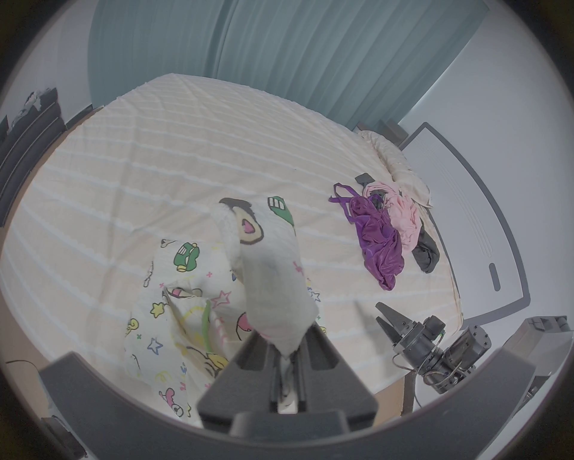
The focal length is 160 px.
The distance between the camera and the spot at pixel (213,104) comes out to 519 millimetres.
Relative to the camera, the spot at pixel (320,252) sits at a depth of 353 millimetres.
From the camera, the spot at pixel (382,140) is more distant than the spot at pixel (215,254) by 743 millimetres.
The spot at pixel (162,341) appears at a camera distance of 136 millimetres.
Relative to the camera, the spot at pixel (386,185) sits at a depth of 542 millimetres.
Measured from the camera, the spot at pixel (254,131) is 506 millimetres away.
